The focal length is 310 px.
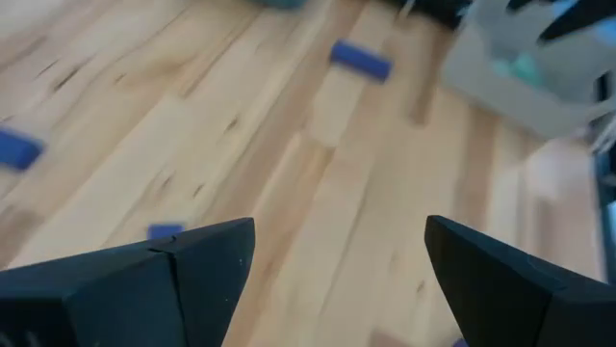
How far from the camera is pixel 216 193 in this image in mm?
272

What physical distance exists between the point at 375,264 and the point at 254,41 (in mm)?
280

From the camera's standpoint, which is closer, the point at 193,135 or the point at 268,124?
the point at 193,135

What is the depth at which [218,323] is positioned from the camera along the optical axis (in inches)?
3.06

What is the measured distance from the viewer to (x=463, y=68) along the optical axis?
1.247ft

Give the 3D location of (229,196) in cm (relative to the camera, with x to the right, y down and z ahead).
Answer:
(-7.2, 1.7, 27.4)

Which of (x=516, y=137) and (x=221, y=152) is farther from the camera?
(x=516, y=137)

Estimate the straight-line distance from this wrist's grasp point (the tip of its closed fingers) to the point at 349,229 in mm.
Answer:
181

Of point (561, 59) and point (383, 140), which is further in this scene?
point (561, 59)

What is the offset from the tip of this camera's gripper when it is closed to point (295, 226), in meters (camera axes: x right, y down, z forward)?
(-0.024, 0.024, 0.166)

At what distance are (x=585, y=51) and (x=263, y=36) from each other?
1.371ft

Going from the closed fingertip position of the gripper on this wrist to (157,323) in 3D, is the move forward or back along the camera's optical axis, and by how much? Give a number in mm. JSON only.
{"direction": "back", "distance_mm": 56}

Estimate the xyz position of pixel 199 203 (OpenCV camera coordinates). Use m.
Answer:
(-0.095, 0.023, 0.264)

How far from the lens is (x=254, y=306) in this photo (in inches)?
9.40

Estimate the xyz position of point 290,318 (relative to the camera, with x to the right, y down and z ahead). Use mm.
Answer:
(-16, 110, 241)

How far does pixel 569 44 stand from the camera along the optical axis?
1.336 feet

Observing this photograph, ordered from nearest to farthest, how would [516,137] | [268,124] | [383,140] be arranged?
[268,124] → [383,140] → [516,137]

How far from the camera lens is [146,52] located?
0.322 meters

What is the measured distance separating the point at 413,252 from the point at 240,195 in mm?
168

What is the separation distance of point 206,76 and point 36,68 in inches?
5.89

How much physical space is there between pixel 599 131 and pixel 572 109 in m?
0.121

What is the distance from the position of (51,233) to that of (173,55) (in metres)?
0.203

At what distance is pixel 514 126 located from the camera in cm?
40.8

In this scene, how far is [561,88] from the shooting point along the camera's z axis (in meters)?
0.440

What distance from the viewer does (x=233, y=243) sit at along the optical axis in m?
0.088

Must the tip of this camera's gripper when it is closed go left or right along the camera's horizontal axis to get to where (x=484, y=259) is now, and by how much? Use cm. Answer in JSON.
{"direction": "right", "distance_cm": 3.2}

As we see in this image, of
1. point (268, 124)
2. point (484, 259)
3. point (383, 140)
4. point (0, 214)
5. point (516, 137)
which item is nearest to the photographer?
point (484, 259)
